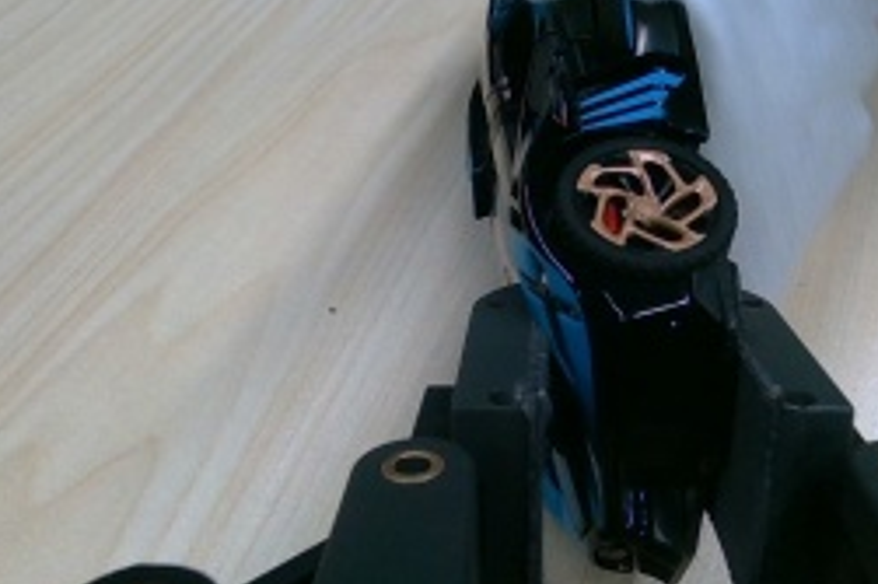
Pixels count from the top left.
Prompt: Of two statements, 'the car is left of the centre' and 'the car is right of the centre', which is false, the second or the first?
Response: the first

Prompt: Is there more horizontal room between the car and the left edge of the photo than between it and the right edge?
Response: yes

